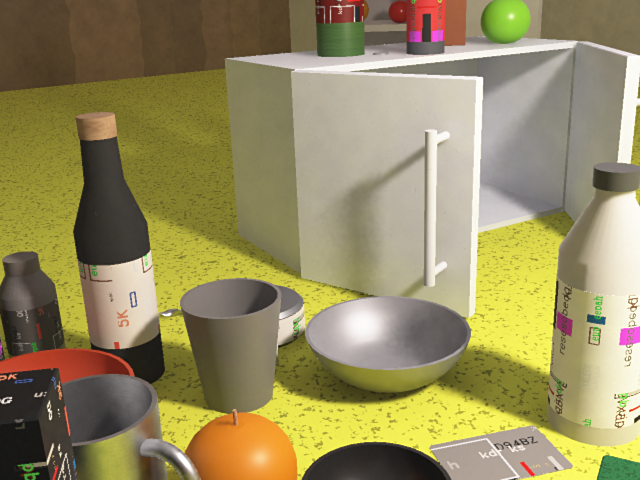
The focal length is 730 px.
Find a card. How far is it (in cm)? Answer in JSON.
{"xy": [501, 456], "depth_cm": 52.0}
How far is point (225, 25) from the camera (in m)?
3.10
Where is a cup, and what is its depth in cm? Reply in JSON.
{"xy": [235, 341], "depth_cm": 55.6}
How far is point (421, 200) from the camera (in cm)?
72.3
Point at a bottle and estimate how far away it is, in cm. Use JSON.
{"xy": [29, 306], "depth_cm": 64.7}
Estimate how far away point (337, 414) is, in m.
0.58
